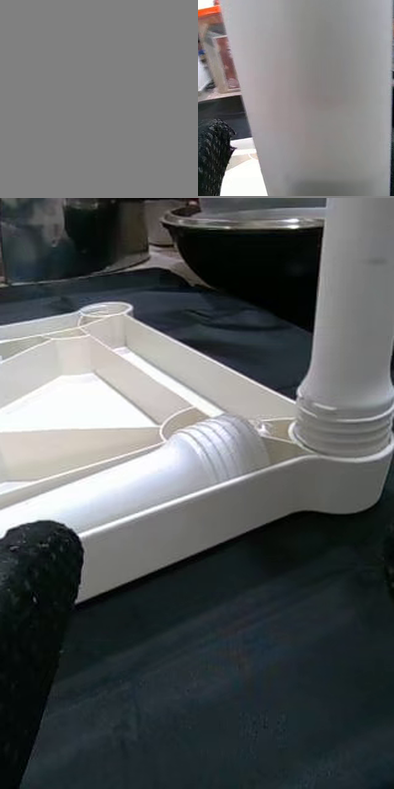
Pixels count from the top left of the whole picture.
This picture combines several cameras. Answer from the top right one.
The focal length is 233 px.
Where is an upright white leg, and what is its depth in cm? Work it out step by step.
Location: (314, 112)
Edges: (248, 119), (391, 119)
Span in pixels = 391 - 248 = 143 px
True span ≈ 3.6 cm
Depth = focal length × true span / span in pixels = 233 × 3.6 / 143 = 5.9 cm
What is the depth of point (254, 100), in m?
0.06
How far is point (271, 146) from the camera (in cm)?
6.1
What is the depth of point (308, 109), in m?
0.06
